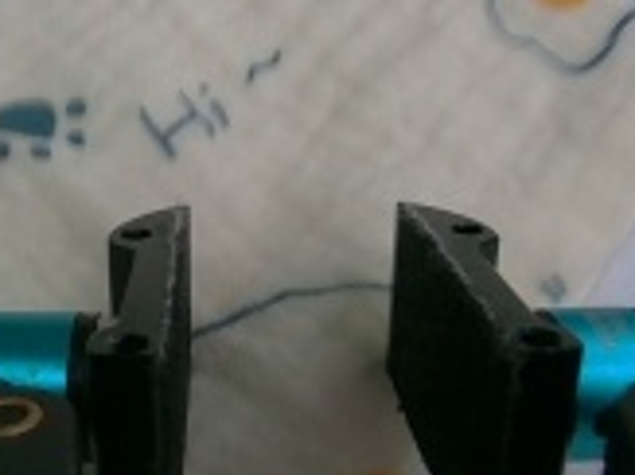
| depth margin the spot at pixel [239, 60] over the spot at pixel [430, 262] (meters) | 0.05 |
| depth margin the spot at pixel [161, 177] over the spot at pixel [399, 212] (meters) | 0.03 |
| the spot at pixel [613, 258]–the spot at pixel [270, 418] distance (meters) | 0.06 |
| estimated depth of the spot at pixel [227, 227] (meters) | 0.12 |
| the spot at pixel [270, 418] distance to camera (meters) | 0.11 |
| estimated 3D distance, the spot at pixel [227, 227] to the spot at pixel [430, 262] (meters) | 0.04 |
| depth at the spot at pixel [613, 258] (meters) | 0.13 |
